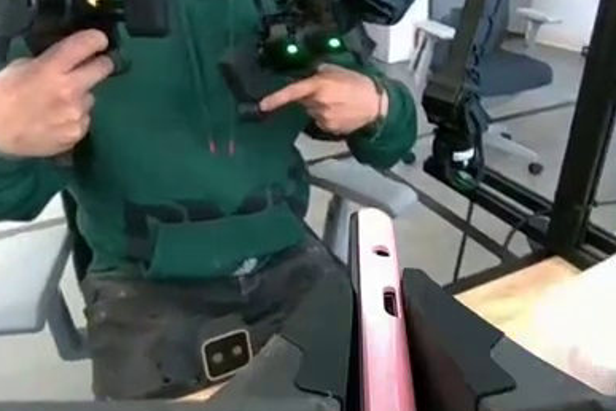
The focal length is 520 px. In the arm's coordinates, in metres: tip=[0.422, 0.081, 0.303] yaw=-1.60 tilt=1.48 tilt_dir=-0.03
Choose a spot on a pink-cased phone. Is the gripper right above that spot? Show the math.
Pink-cased phone: pixel (374, 340)
Going straight down, the gripper lands at: (385, 297)
Error right in the image ≈ -0.004 m
Error up in the image ≈ -0.023 m
Image right, in the arm's axes = (cos(yaw), sin(yaw)) = (cos(-1.60), sin(-1.60)) = (-0.029, -1.000)
Image up, in the arm's axes = (-sin(yaw), cos(yaw)) = (1.000, -0.029)
Move = error right × image right + error up × image up = -0.004 × (-0.029, -1.000) + (-0.023) × (1.000, -0.029) = (-0.023, 0.005) m
New position = tip + move = (0.422, 0.081) + (-0.023, 0.005) = (0.399, 0.086) m
Length of the move = √((-0.023)² + 0.005²) = 0.024 m
Lined up (within 0.02 m)? 0.024 ≥ 0.02, so no
